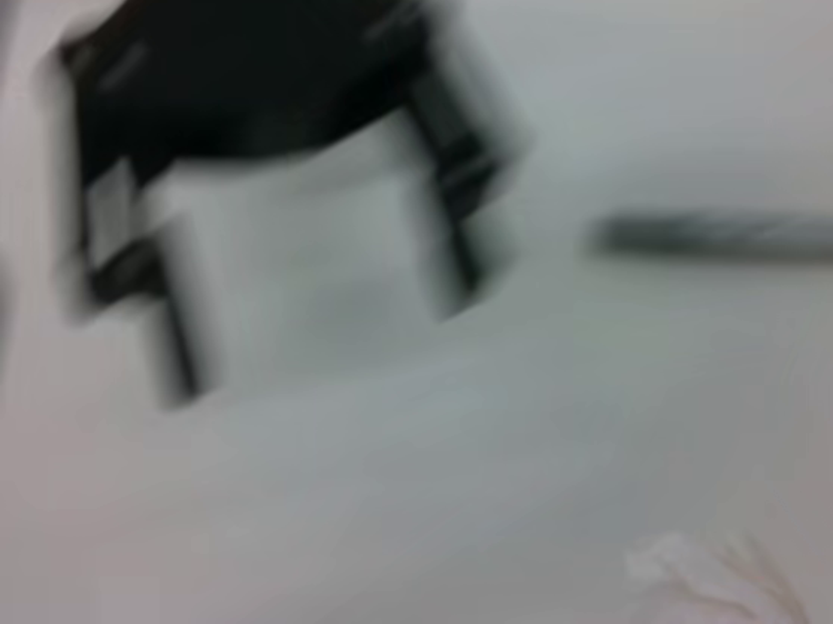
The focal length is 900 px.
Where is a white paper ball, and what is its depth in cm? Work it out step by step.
Position in the image: (703, 579)
Endpoints: (627, 579), (785, 579)
Apparent size = 785 - 627 = 158 px
Actual size ≈ 4.3 cm
Distance from the camera = focal length * actual size / apparent size = 900 * 4.3 / 158 = 24.5 cm
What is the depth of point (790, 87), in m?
0.35
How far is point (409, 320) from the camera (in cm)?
31.0
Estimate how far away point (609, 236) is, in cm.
31.9
